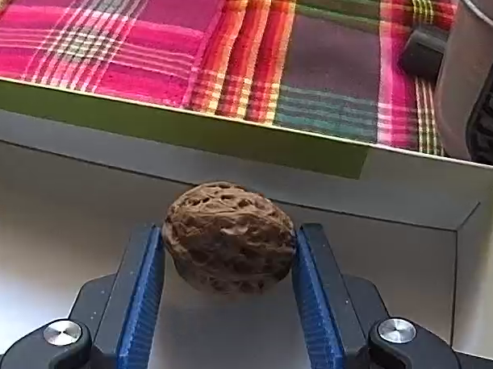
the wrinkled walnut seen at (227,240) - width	3 centimeters
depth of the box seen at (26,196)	15 centimeters
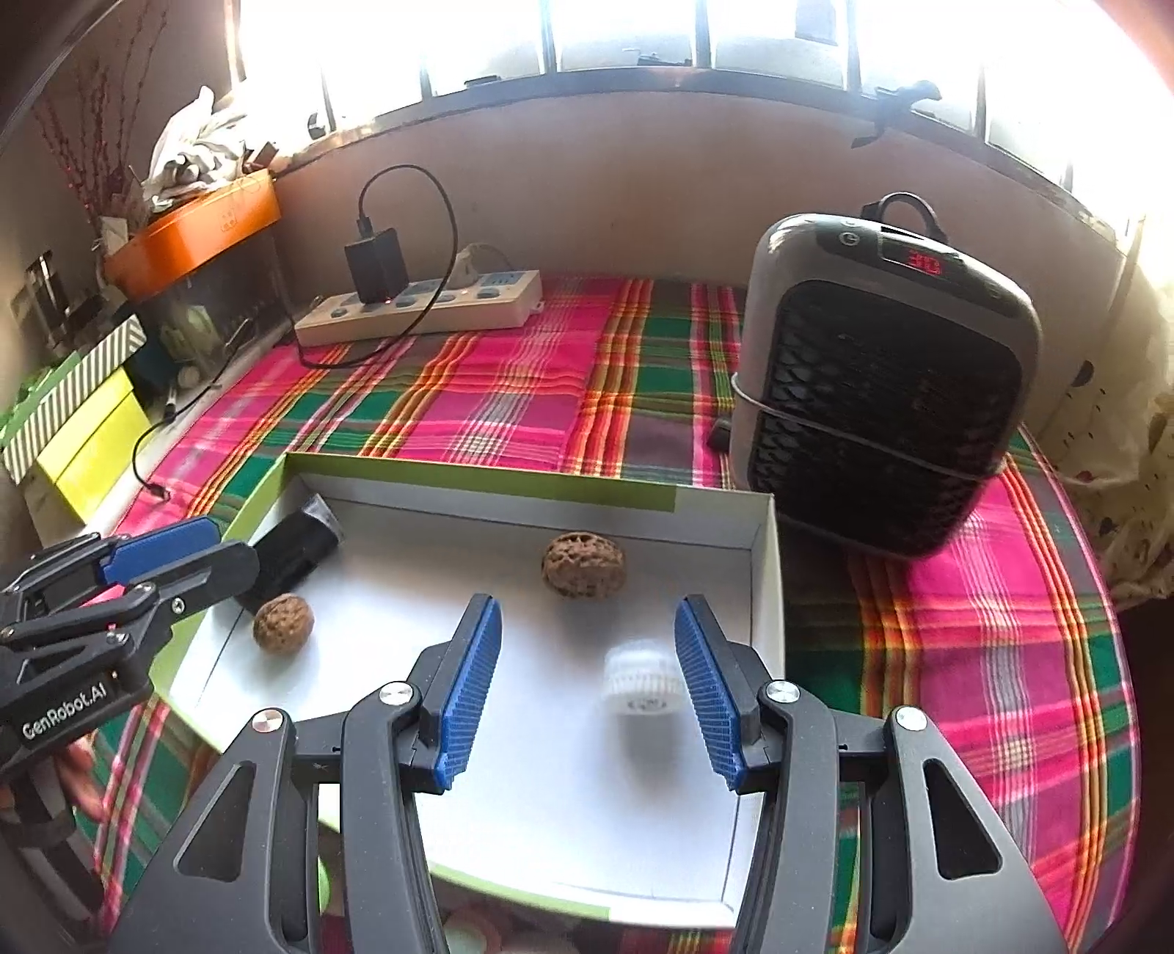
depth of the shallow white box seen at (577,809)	12 centimeters
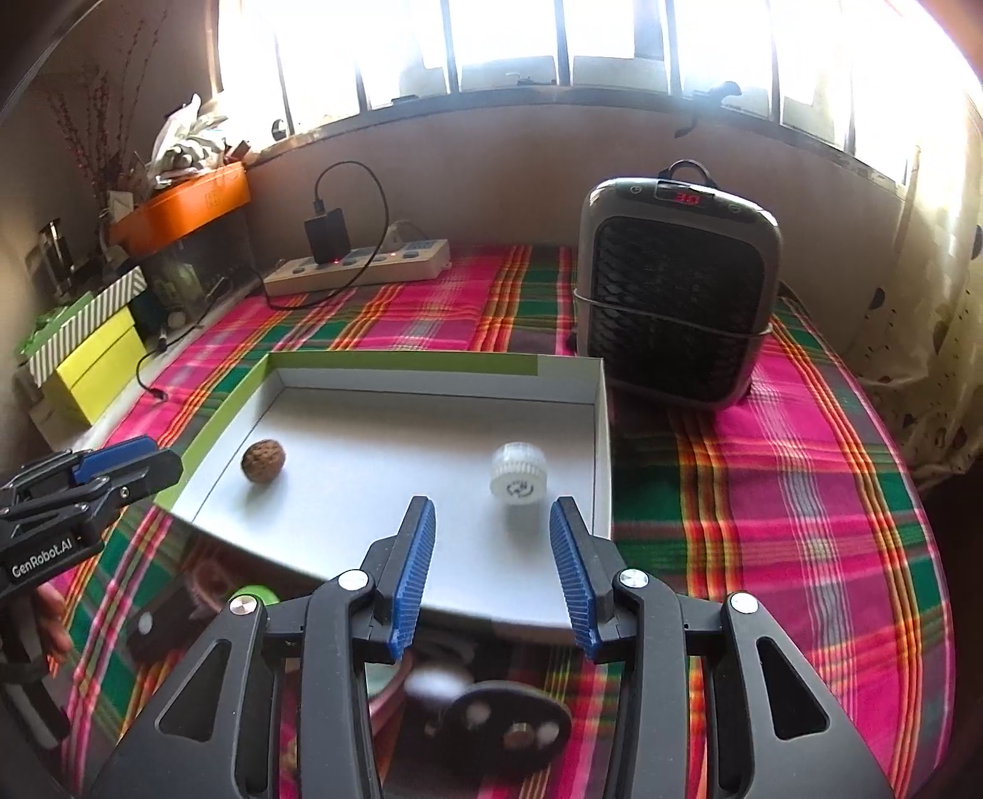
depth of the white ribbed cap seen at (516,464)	17 centimeters
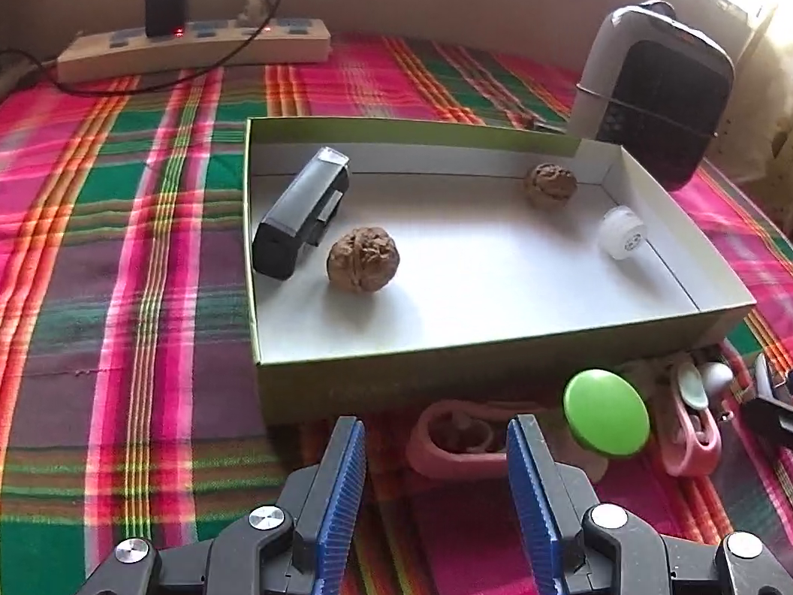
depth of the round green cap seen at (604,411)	14 centimeters
